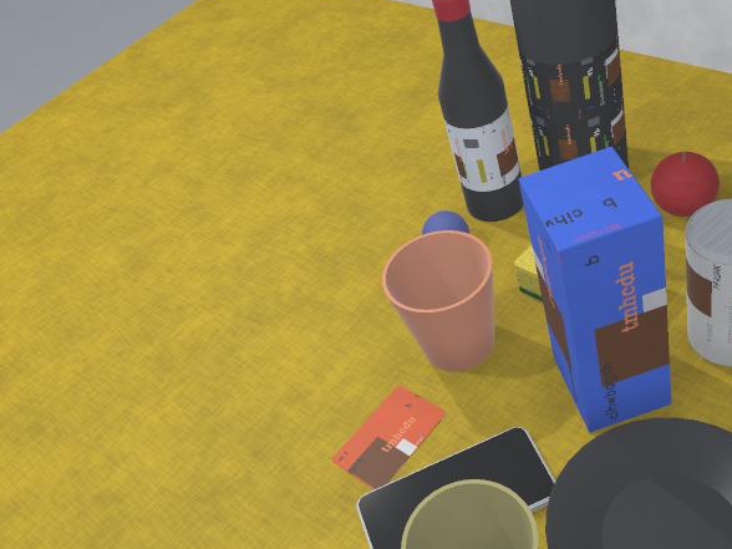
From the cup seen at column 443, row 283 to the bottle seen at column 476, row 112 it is 0.15 metres.
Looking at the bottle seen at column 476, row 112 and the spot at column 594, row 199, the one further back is the bottle seen at column 476, row 112.
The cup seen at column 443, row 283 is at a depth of 0.74 metres.
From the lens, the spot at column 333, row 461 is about 0.69 metres away.
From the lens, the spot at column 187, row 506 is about 0.70 metres away.
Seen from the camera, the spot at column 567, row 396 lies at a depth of 0.67 metres.
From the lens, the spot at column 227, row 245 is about 0.92 metres away.
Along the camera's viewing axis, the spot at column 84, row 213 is 1.04 metres out.
